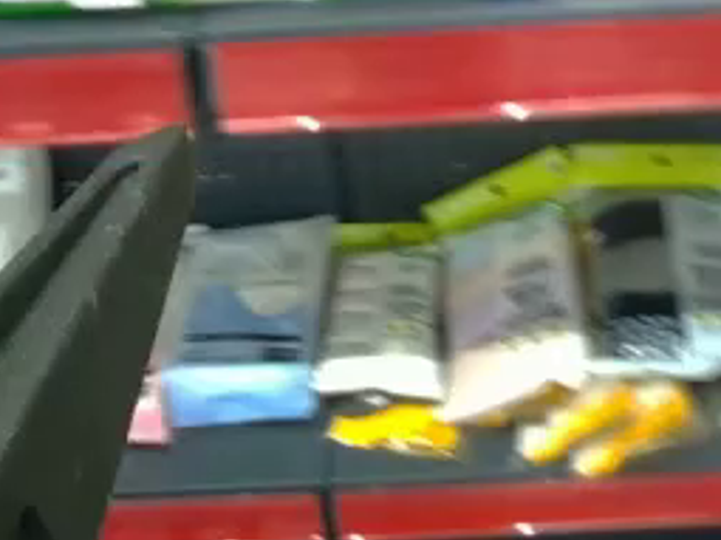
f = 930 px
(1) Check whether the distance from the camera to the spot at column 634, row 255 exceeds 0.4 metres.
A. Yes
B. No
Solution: A
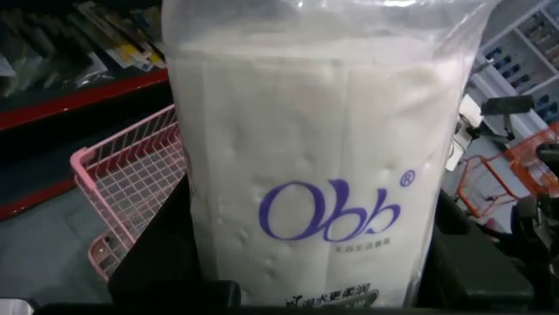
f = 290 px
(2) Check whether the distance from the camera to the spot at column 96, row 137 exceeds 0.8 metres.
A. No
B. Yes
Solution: B
